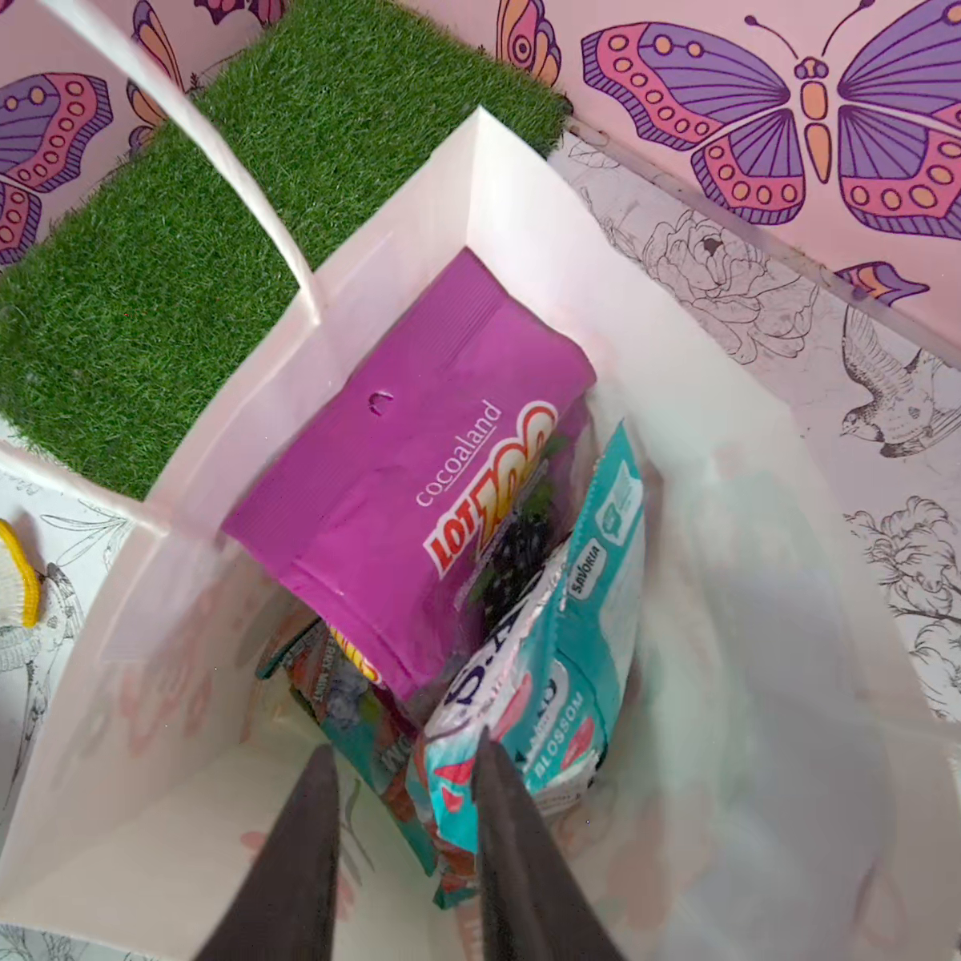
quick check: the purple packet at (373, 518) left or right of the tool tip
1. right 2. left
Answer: 2
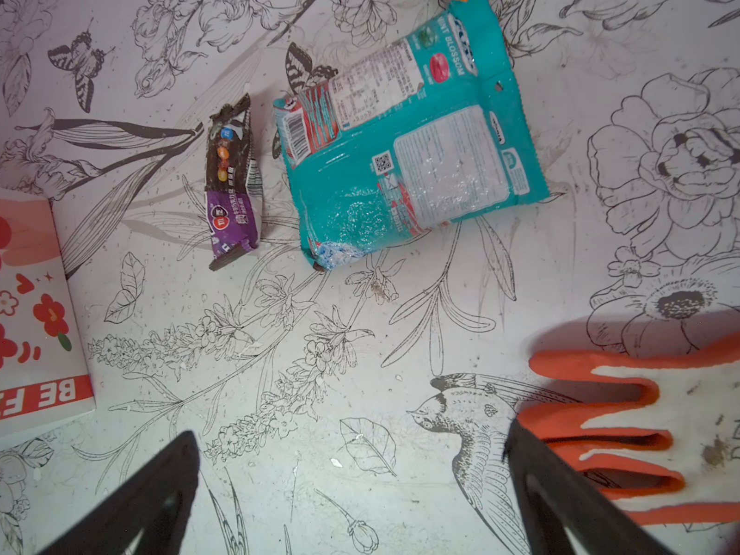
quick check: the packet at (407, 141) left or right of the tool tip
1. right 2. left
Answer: 1
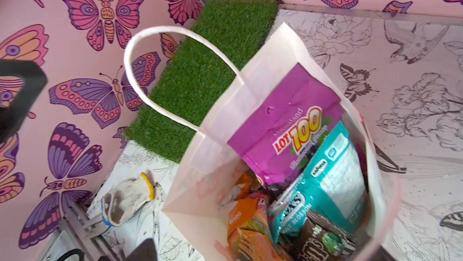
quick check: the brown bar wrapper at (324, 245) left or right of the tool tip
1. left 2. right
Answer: 2
